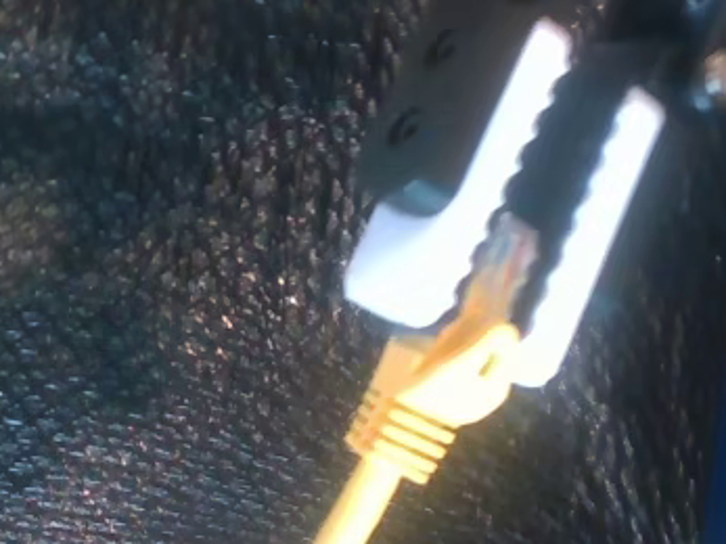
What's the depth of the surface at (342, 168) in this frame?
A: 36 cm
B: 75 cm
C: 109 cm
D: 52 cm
D
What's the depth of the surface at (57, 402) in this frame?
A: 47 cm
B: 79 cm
A
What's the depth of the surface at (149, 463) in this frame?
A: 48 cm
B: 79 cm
A
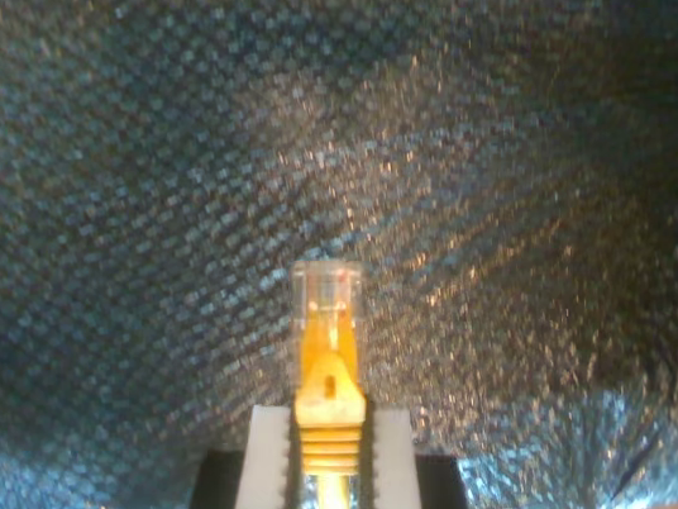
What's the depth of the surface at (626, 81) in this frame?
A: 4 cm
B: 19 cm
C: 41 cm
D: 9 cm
C
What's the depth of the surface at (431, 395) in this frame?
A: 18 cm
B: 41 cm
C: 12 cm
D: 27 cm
B
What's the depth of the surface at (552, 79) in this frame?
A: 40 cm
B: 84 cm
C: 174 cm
A
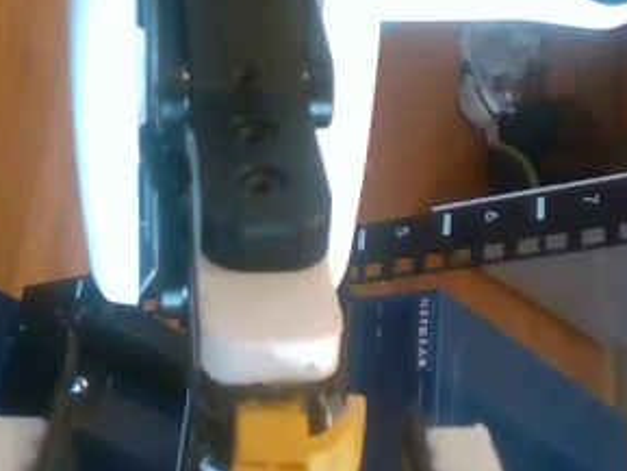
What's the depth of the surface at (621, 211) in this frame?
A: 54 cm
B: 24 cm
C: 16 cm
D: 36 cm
A
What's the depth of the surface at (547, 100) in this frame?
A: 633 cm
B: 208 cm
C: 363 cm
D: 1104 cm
C
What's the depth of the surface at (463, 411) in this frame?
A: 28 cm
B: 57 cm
B
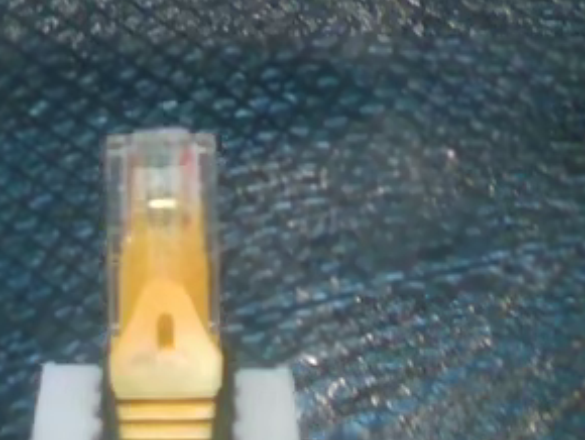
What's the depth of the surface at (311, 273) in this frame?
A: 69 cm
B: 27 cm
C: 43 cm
C
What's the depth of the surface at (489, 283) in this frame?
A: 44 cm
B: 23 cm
A
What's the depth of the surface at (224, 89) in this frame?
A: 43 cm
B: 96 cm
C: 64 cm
A
